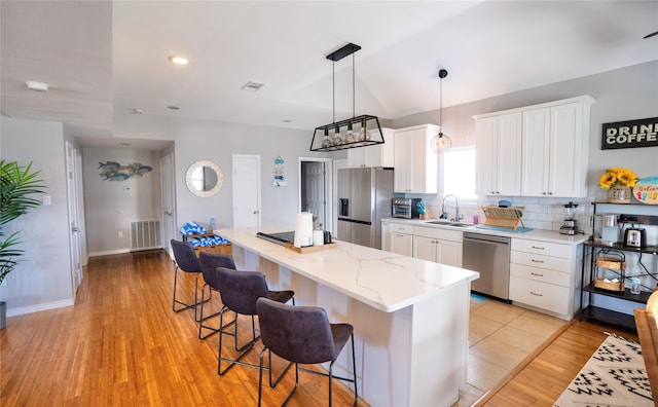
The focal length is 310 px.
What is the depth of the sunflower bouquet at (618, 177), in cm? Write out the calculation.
Edge pixels: (598, 181), (638, 177)
Physical size ≈ 40.4 cm
Size in the image = √((638 - 598)² + (181 - 177)²) = 40 px
Distance = focal length × physical size / size in the image = 310 × 40.4 / 40 = 313.1 cm
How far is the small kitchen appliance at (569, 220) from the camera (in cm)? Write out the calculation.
Edge pixels: (569, 201), (569, 235)
Physical size ≈ 38.7 cm
Size in the image = 235 - 201 = 34 px
Distance = focal length × physical size / size in the image = 310 × 38.7 / 34 = 352.9 cm
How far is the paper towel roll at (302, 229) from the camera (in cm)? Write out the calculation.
Edge pixels: (304, 212), (302, 247)
Physical size ≈ 30.8 cm
Size in the image = √((304 - 302)² + (247 - 212)²) = 35 px
Distance = focal length × physical size / size in the image = 310 × 30.8 / 35 = 272.8 cm
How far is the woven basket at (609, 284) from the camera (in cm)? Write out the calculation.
Edge pixels: (594, 284), (624, 285)
Physical size ≈ 30.5 cm
Size in the image = √((624 - 594)² + (285 - 284)²) = 30 px
Distance = focal length × physical size / size in the image = 310 × 30.5 / 30 = 315.2 cm
